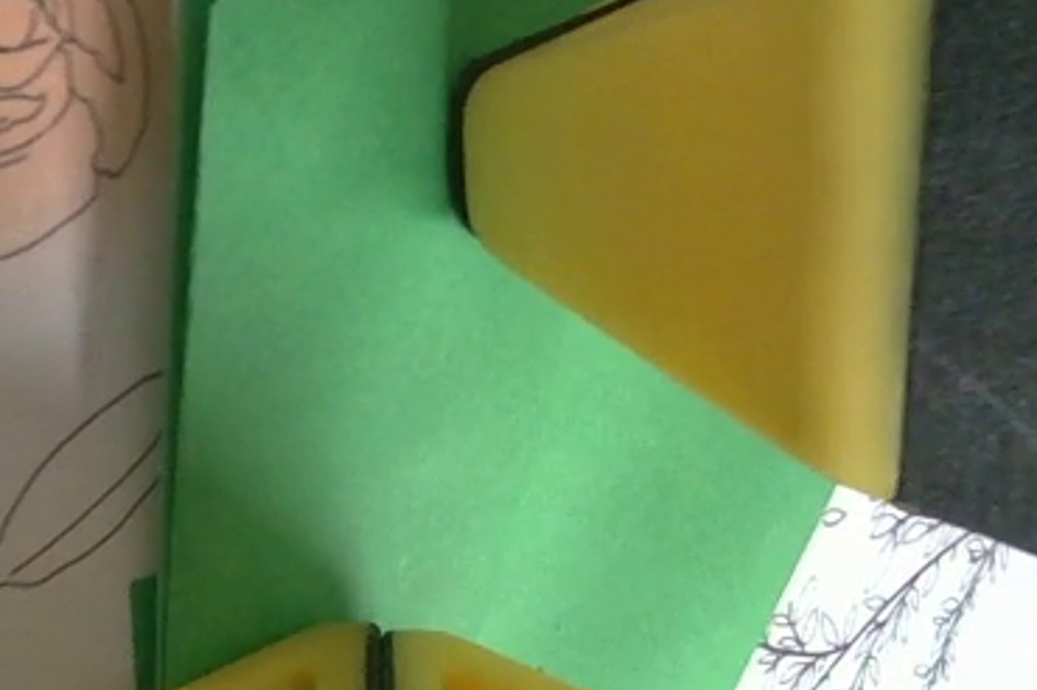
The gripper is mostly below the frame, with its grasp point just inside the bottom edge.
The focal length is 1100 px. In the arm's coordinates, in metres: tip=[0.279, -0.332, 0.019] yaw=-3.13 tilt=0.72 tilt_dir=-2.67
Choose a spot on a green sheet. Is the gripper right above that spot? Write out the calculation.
Green sheet: pixel (413, 450)
Spot straight below the gripper: (360, 673)
Offset right in the image ~ 0.004 m
Offset up in the image ~ 0.019 m
Image right, in the arm's axes = (cos(yaw), sin(yaw)) = (cos(-3.13), sin(-3.13)) = (-1.000, -0.012)
Image up, in the arm's axes = (-sin(yaw), cos(yaw)) = (0.012, -1.000)
Move = offset right * image right + offset up * image up = 0.004 * (-1.000, -0.012) + 0.019 * (0.012, -1.000) = (-0.004, -0.019) m
Target = tip + move = (0.279, -0.332) + (-0.004, -0.019) = (0.275, -0.351) m
Length of the move = sqrt((-0.004)**2 + (-0.019)**2) = 0.019 m
Lined up (within 0.02 m)? 0.019 < 0.02, so yes
